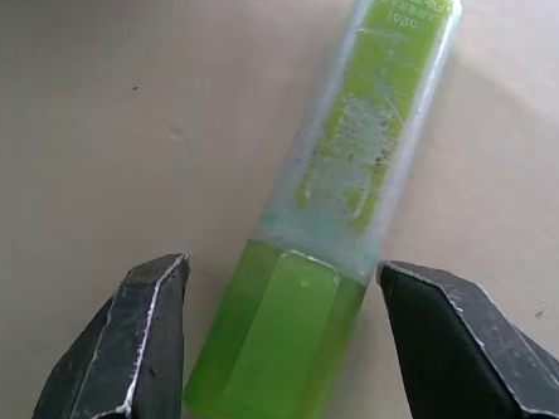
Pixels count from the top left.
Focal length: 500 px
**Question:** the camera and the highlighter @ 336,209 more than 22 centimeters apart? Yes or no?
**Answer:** No.

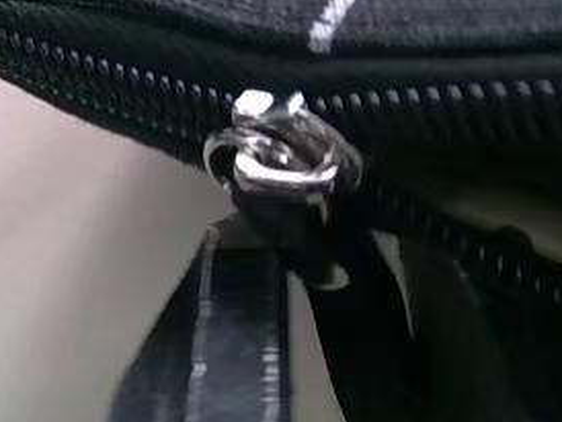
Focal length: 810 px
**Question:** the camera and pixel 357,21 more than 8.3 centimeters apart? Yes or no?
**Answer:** No.

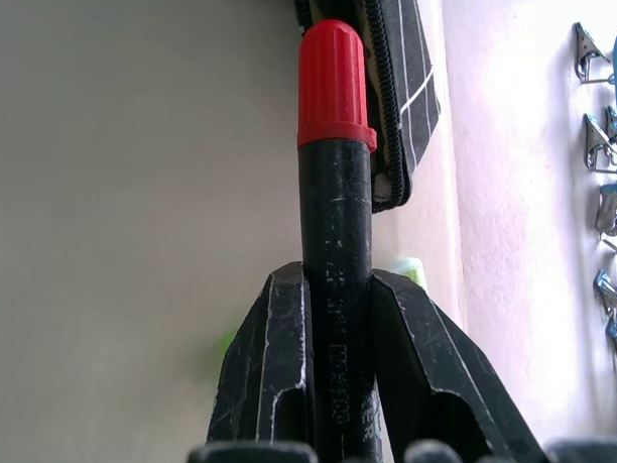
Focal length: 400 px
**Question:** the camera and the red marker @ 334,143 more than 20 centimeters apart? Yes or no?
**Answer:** No.

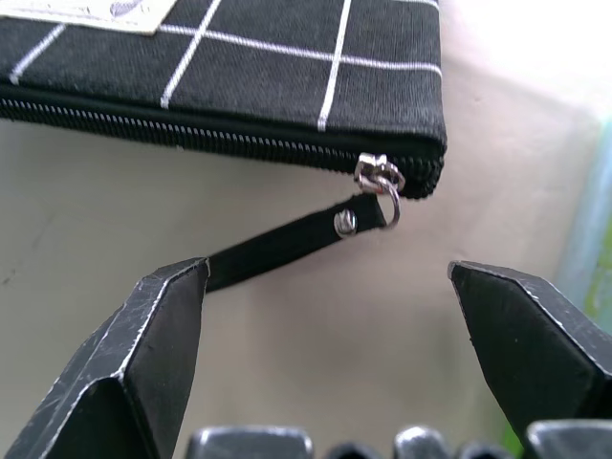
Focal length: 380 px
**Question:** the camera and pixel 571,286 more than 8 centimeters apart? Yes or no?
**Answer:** Yes.

